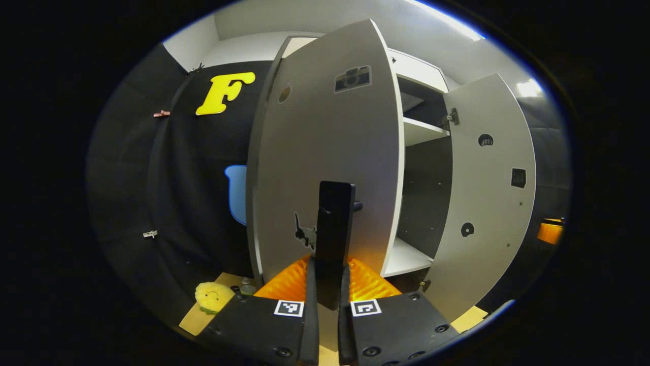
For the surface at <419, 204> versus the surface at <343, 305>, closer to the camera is the surface at <343, 305>.
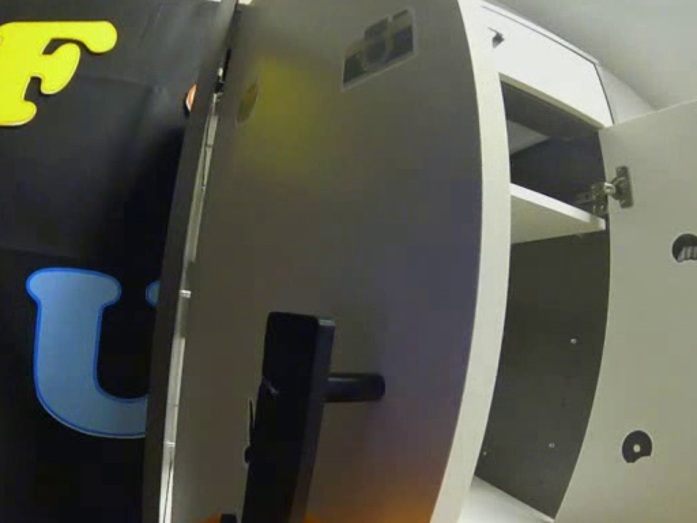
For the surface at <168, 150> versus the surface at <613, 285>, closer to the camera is the surface at <613, 285>.
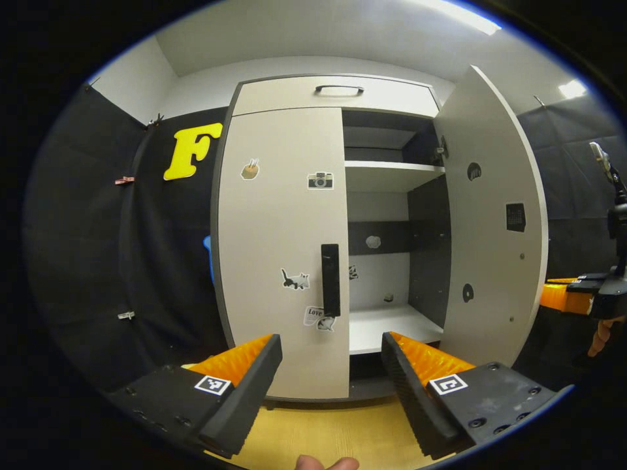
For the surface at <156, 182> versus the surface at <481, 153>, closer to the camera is the surface at <481, 153>.
